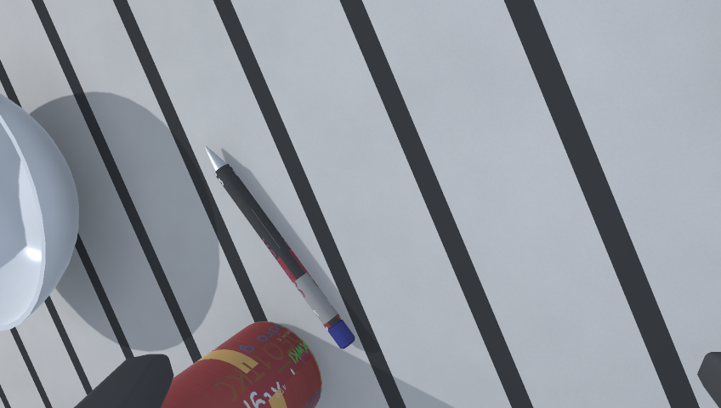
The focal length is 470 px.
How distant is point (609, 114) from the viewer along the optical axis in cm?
15.7

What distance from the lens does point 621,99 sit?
0.507ft

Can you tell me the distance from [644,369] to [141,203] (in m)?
0.246

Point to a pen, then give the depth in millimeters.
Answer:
(281, 252), 216 millimeters

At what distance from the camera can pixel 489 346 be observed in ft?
0.629

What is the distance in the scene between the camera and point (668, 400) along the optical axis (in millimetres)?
168

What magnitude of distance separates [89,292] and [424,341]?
0.710 ft

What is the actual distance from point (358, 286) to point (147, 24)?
0.163m

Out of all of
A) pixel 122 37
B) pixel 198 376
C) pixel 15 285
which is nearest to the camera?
pixel 198 376

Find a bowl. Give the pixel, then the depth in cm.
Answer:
[24,214], 29.8 cm

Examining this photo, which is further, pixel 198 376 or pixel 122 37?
pixel 122 37

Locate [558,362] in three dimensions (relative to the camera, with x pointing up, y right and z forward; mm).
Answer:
(-61, 76, 181)

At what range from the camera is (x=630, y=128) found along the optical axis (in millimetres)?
155

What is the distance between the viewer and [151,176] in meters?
0.250

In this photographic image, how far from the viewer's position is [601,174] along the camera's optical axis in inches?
6.36

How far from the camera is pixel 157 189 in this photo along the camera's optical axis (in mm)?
251

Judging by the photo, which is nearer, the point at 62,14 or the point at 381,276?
the point at 381,276

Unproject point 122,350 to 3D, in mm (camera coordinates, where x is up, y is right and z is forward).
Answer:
(-91, -148, 293)

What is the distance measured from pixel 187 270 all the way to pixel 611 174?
20.7 centimetres
